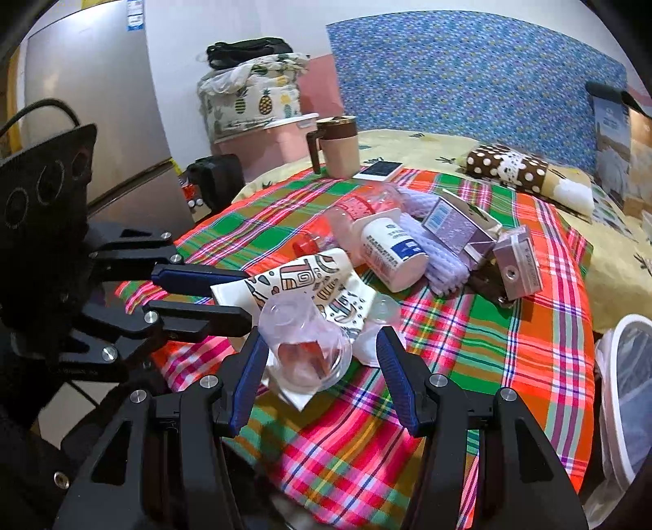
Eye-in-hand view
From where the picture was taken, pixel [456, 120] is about 107.8 cm away.
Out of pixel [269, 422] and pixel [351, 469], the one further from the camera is pixel [269, 422].
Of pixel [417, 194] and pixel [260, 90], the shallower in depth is pixel [417, 194].
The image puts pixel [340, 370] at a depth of 13.5 cm.
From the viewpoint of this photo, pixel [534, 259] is 15.4 cm away.
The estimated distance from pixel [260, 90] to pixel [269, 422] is 125.5 cm.
